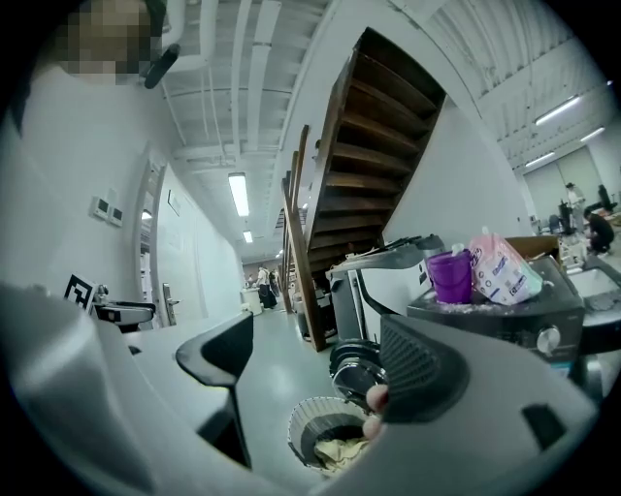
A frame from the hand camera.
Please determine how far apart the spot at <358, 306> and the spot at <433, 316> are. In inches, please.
21 in
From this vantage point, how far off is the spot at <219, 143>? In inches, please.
41 in
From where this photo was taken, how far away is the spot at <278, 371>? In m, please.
1.32 m
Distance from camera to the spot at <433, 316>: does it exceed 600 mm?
no
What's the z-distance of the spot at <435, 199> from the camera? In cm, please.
136 cm
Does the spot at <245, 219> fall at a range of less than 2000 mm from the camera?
no
